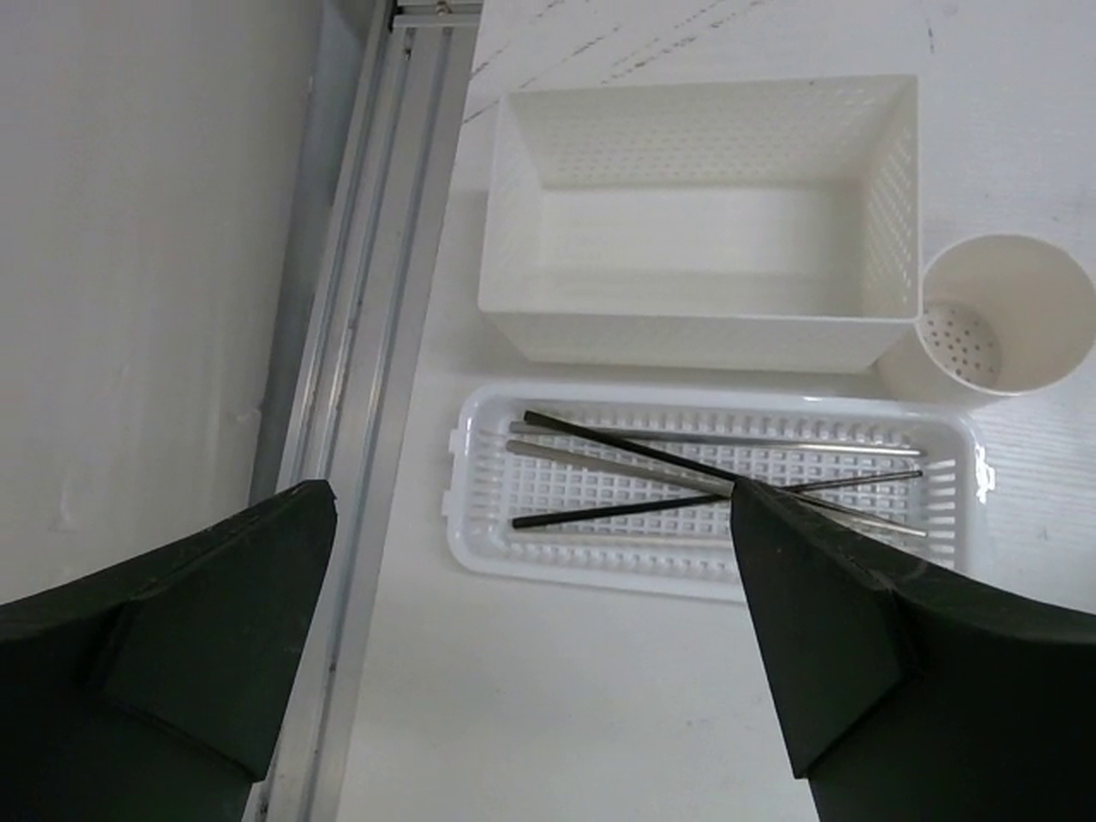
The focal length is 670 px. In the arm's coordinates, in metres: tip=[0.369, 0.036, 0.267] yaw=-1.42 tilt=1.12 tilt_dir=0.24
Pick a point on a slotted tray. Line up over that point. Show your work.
Slotted tray: pixel (668, 552)
Spot straight below the gripper: (626, 539)
Gap right in the image: about 0.023 m
Gap up in the image: about -0.008 m
Image right, in the arm's axes = (cos(yaw), sin(yaw)) = (cos(-1.42), sin(-1.42)) = (0.150, -0.989)
Image up, in the arm's axes = (-sin(yaw), cos(yaw)) = (0.989, 0.150)
Move = gap right * image right + gap up * image up = 0.023 * (0.150, -0.989) + (-0.008) * (0.989, 0.150) = (-0.004, -0.024) m
Goal = tip + move = (0.369, 0.036) + (-0.004, -0.024) = (0.365, 0.012) m
Length of the move = sqrt((-0.004)^2 + (-0.024)^2) = 0.024 m
Lined up already (within 0.02 m)? 0.024 >= 0.02, so no
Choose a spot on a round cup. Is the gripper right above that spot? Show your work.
Round cup: pixel (1006, 326)
Spot straight below the gripper: (626, 539)
Gap right in the image: about 0.207 m
Gap up in the image: about 0.107 m
Image right, in the arm's axes = (cos(yaw), sin(yaw)) = (cos(-1.42), sin(-1.42)) = (0.150, -0.989)
Image up, in the arm's axes = (-sin(yaw), cos(yaw)) = (0.989, 0.150)
Move = gap right * image right + gap up * image up = 0.207 * (0.150, -0.989) + 0.107 * (0.989, 0.150) = (0.137, -0.189) m
Goal = tip + move = (0.369, 0.036) + (0.137, -0.189) = (0.506, -0.153) m
Length of the move = sqrt(0.137^2 + (-0.189)^2) = 0.233 m
Lined up (within 0.02 m)? 0.233 >= 0.02, so no
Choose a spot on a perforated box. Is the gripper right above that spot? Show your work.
Perforated box: pixel (713, 223)
Spot straight below the gripper: (626, 539)
Gap right in the image: about 0.059 m
Gap up in the image: about 0.187 m
Image right, in the arm's axes = (cos(yaw), sin(yaw)) = (cos(-1.42), sin(-1.42)) = (0.150, -0.989)
Image up, in the arm's axes = (-sin(yaw), cos(yaw)) = (0.989, 0.150)
Move = gap right * image right + gap up * image up = 0.059 * (0.150, -0.989) + 0.187 * (0.989, 0.150) = (0.194, -0.030) m
Goal = tip + move = (0.369, 0.036) + (0.194, -0.030) = (0.563, 0.006) m
Length of the move = sqrt(0.194^2 + (-0.030)^2) = 0.196 m
Lined up (within 0.02 m)? 0.196 >= 0.02, so no
